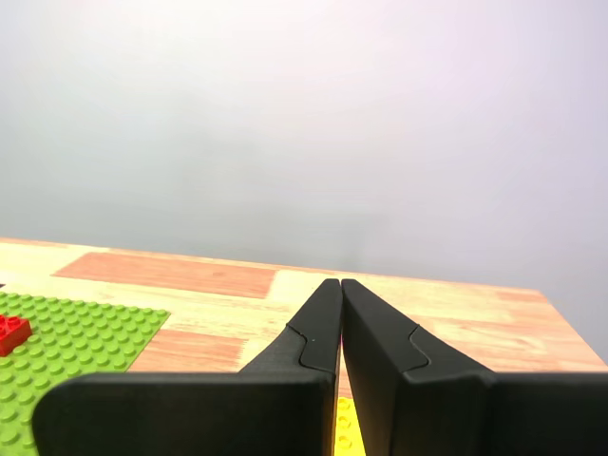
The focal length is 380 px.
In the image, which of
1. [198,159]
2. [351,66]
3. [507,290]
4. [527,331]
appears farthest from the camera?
[198,159]

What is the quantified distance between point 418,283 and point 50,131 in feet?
3.404

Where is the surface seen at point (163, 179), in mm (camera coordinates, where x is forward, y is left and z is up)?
(1024, 401, 134)

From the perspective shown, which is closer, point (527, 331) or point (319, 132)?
point (527, 331)

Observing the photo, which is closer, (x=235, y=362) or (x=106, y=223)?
(x=235, y=362)

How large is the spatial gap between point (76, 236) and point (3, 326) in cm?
86.1

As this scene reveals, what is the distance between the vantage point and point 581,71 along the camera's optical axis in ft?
2.731

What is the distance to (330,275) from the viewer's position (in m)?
0.521

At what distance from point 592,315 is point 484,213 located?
1.450 feet

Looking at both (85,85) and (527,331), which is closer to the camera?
(527,331)

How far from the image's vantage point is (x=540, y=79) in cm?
84.6

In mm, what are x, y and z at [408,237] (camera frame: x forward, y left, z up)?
(1013, -263, -27)

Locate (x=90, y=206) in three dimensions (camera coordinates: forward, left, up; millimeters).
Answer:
(1072, 633, 61)

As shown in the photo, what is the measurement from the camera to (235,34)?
88.0 cm

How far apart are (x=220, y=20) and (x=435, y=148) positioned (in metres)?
0.597

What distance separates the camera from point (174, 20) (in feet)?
2.895

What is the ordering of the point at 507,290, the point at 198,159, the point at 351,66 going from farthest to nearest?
the point at 198,159 → the point at 351,66 → the point at 507,290

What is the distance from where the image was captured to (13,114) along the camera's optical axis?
0.997 metres

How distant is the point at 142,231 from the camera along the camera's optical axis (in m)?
1.087

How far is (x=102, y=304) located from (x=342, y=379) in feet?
0.927

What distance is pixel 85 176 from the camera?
1041 millimetres

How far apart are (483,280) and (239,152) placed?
745 millimetres

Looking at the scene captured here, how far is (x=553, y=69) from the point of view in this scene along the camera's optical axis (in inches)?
32.94
